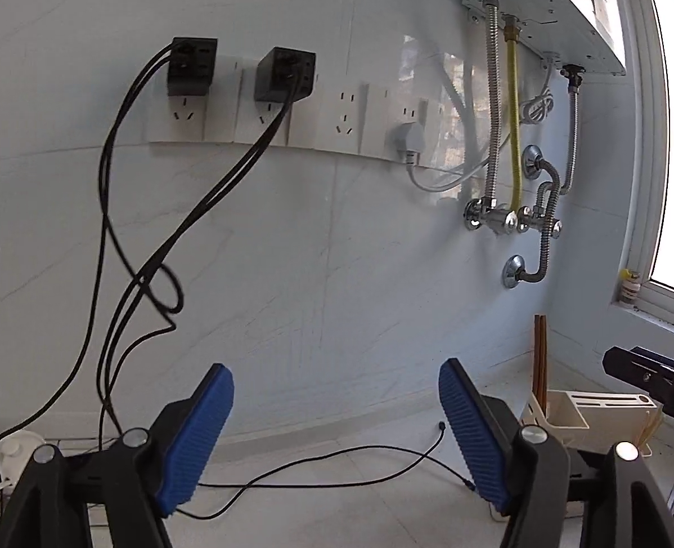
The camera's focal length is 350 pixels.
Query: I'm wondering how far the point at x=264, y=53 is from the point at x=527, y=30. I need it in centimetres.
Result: around 41.9 centimeters
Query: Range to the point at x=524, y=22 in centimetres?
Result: around 36.4 centimeters
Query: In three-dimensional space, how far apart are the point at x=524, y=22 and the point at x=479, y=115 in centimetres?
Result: around 18.4 centimeters
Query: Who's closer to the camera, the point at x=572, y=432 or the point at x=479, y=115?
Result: the point at x=572, y=432
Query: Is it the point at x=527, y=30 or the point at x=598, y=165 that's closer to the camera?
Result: the point at x=527, y=30
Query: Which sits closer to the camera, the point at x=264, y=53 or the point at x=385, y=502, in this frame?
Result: the point at x=264, y=53
